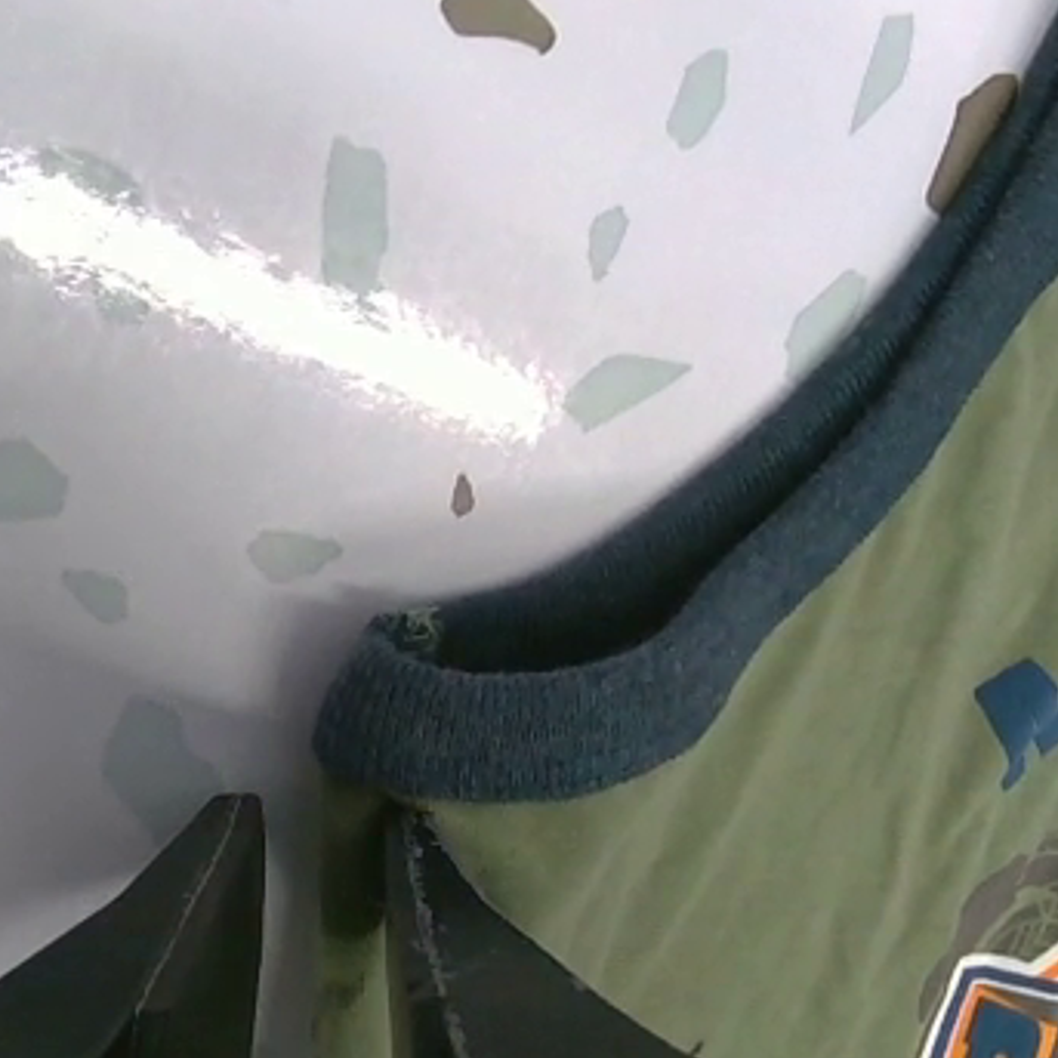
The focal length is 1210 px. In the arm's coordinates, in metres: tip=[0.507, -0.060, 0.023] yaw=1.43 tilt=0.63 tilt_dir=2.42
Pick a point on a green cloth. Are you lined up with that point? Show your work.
Green cloth: at (1007, 806)
Where the gripper would land, going straight down: (308, 806)
Error right in the picture ≈ 0.133 m
Error up in the picture ≈ -0.028 m
Picture right, in the arm's axes = (cos(yaw), sin(yaw)) = (cos(1.43), sin(1.43)) = (0.140, 0.990)
Picture up, in the arm's axes = (-sin(yaw), cos(yaw)) = (-0.990, 0.140)
Move = error right * picture right + error up * picture up = 0.133 * (0.140, 0.990) + (-0.028) * (-0.990, 0.140) = (0.046, 0.128) m
Target = tip + move = (0.507, -0.060) + (0.046, 0.128) = (0.553, 0.068) m
Distance to move = sqrt(0.046^2 + 0.128^2) = 0.136 m
Lined up (within 0.02 m)? 0.136 >= 0.02, so no
